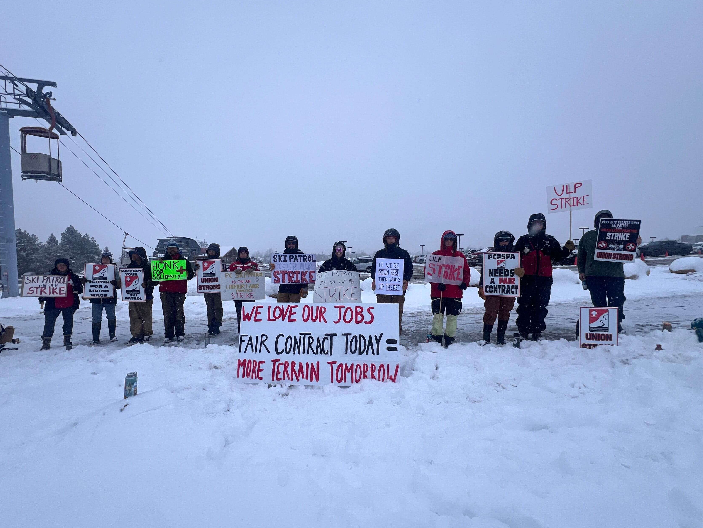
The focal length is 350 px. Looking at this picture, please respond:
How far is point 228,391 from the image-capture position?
14.4ft

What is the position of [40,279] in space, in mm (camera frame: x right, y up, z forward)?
(-6405, -327, 7000)

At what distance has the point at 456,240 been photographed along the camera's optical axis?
6.60 metres

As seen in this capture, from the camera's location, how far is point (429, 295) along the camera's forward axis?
14.4 m

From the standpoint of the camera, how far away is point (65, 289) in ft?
23.5

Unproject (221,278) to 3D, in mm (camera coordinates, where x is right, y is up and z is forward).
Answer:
(-2962, -334, 7886)

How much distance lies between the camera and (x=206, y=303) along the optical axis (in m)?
9.44

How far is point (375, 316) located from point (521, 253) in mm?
3535

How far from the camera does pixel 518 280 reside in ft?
21.0

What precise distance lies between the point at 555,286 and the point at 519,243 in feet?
33.0

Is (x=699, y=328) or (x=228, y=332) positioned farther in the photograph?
(x=228, y=332)

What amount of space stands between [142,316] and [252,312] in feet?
13.4

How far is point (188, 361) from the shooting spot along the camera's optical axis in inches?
221

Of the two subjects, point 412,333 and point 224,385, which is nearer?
point 224,385

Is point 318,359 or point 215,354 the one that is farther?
point 215,354

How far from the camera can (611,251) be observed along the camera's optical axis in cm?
627

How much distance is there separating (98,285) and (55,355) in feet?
5.72

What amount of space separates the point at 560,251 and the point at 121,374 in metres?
7.74

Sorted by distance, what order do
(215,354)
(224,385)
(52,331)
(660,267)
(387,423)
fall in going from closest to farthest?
(387,423) < (224,385) < (215,354) < (52,331) < (660,267)

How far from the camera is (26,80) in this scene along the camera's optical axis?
17.5m

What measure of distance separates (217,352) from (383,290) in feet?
10.6

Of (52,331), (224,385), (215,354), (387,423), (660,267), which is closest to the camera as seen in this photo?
(387,423)

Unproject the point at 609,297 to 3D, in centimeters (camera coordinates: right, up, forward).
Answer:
(463, -60, 653)
